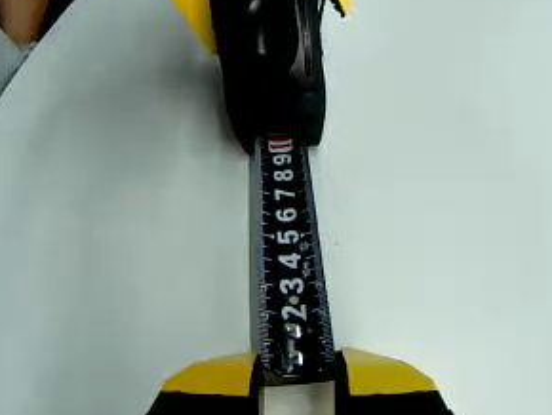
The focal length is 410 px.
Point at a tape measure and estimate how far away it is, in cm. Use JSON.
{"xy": [292, 286], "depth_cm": 12.5}
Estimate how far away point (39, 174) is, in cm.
19.3
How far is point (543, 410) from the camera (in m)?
0.098
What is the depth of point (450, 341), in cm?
12.2
